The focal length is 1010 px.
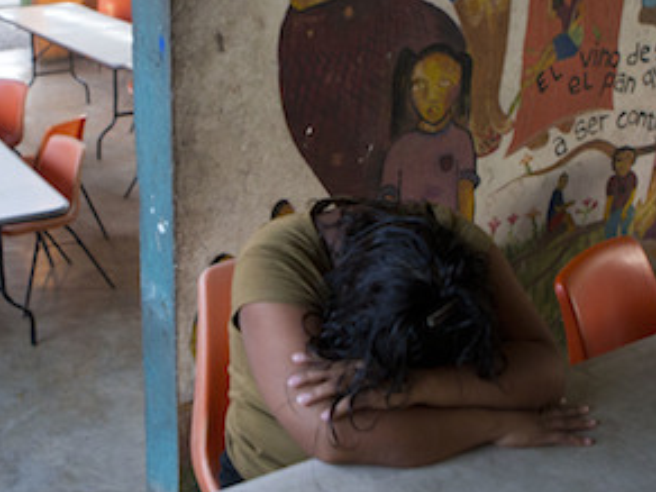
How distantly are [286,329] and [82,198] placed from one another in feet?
16.6

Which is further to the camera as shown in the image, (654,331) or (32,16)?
(32,16)

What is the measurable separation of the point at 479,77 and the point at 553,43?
379mm

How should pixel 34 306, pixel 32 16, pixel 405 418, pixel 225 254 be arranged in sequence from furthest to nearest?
1. pixel 32 16
2. pixel 34 306
3. pixel 225 254
4. pixel 405 418

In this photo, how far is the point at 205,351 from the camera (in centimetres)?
255

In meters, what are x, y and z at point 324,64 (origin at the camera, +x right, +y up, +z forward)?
(-0.01, 0.56, 3.09)

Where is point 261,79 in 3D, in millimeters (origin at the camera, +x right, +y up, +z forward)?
(-197, 493, 2971)

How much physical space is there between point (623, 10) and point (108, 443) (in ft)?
8.73

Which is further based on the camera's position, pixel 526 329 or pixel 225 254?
pixel 225 254

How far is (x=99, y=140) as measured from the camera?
24.8ft

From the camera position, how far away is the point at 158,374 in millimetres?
3259

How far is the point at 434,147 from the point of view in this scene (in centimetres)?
349

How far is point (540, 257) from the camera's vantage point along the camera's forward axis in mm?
4067

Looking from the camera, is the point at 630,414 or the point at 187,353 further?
the point at 187,353

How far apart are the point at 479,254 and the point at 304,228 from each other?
38 cm

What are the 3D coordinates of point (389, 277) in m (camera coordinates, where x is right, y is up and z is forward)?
(0.11, -0.06, 1.90)

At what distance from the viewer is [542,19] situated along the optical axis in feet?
11.9

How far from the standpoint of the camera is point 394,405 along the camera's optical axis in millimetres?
1890

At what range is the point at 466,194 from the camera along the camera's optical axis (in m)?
3.67

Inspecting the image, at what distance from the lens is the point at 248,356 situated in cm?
204

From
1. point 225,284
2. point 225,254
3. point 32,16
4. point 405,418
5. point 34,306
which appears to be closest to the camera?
point 405,418

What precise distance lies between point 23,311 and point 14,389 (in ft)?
1.96

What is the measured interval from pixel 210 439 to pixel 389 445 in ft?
2.58
